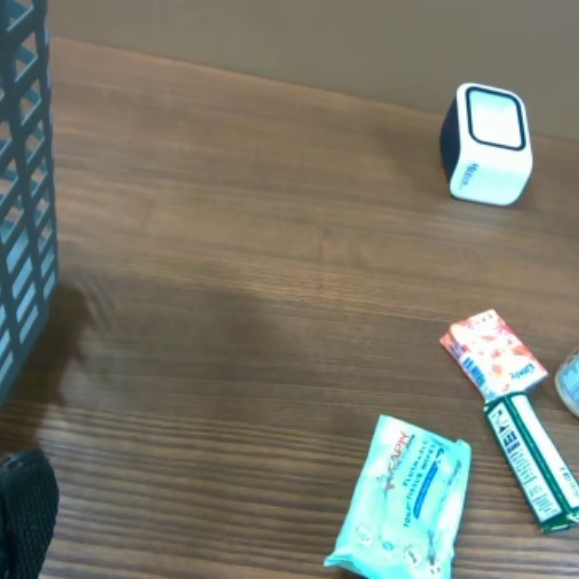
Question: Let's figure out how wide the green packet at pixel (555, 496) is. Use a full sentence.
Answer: The green packet at pixel (555, 496) has a width of 34 millimeters.

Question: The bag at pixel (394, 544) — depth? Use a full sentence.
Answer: From the viewpoint of this photo, the bag at pixel (394, 544) is 308 millimeters away.

